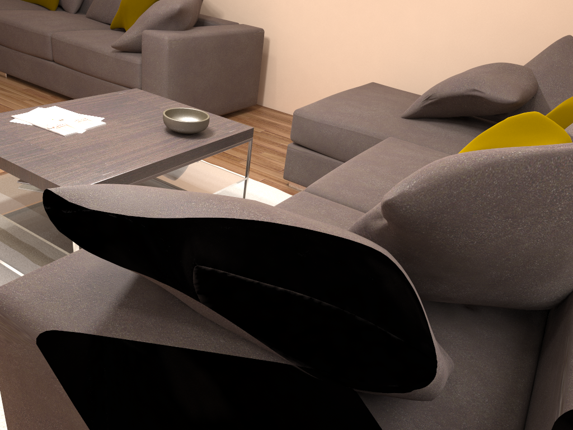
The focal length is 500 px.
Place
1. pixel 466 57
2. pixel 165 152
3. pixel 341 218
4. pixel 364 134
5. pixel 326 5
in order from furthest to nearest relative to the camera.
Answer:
pixel 326 5 → pixel 466 57 → pixel 364 134 → pixel 165 152 → pixel 341 218

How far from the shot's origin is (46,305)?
91 centimetres

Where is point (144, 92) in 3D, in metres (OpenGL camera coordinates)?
(-0.83, 0.71, -2.88)

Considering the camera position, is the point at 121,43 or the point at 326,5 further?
the point at 326,5

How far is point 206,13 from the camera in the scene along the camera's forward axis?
4945 millimetres

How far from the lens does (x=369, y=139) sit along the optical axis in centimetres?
289

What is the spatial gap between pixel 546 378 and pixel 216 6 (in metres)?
4.63

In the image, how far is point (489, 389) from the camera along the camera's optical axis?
3.78 feet

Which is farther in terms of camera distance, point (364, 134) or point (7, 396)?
point (364, 134)

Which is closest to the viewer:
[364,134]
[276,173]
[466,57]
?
[364,134]

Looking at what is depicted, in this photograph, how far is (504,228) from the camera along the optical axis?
38.2 inches

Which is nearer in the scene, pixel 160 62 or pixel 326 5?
pixel 160 62

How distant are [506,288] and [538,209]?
0.26m

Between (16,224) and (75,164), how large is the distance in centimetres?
39

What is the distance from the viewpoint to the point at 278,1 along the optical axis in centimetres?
450

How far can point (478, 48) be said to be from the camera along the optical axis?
377 centimetres

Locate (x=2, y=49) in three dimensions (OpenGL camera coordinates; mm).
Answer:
(-2570, 1497, -4491)

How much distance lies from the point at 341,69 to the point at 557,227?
12.0ft

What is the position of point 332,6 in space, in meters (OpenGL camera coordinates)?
(0.39, 1.78, -4.25)

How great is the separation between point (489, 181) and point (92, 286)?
0.79 meters

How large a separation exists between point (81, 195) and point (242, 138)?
66.3 inches

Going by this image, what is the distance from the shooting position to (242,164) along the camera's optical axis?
3.58 metres

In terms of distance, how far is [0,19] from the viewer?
435cm
